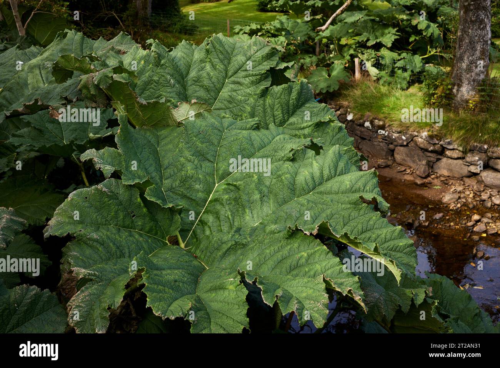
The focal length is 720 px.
I'd like the distance from the camera to the large green leaf @ (259, 194).
Answer:
2.63 m.
